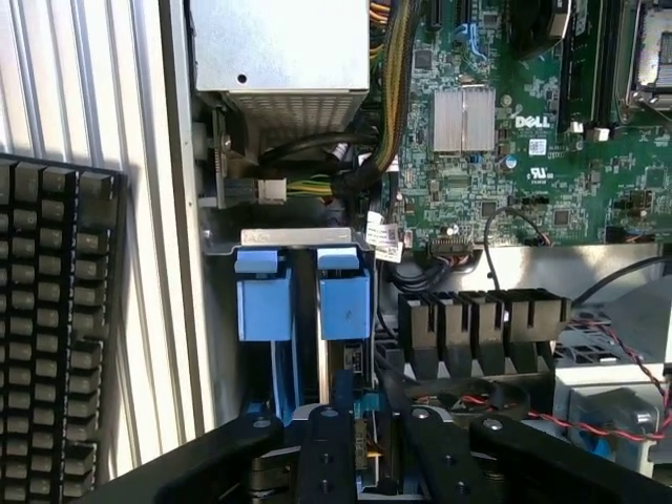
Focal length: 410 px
Estimate how far from the lens the blue drive cage at (344, 307) is. (Unit: m)
=> 0.174
Of the two, the point at (630, 252) and the point at (301, 41), which is closest to the camera?
=> point at (301, 41)
How far is the point at (610, 61) from where the picture was taken, in m?
=> 0.295
Tell me whether the point at (397, 252) is closer to the camera than the point at (554, 156). (yes/no)
=> yes
Depth reading at the point at (225, 293), in m?
=> 0.183
Find the real distance, not the image one, between the point at (126, 161) and the blue drive cage at (344, 307). (Unit: m)
=> 0.234
